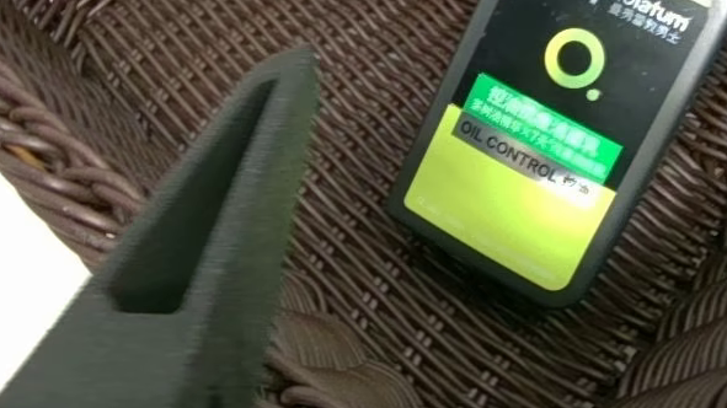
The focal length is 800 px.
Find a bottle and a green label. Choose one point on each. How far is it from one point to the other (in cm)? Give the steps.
Bottle: pixel (600, 22), depth ≈ 20.9 cm
Green label: pixel (540, 127), depth ≈ 21.5 cm
Difference across the image ≈ 3.2 cm
Depth difference = 21.5 - 20.9 = 0.6 cm
Total distance = √(difference across the image² + depth difference²) = √(3.2² + 0.6²) = 3.3 cm
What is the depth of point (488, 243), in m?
0.221
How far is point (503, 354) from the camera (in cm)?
24.1
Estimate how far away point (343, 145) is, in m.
0.275
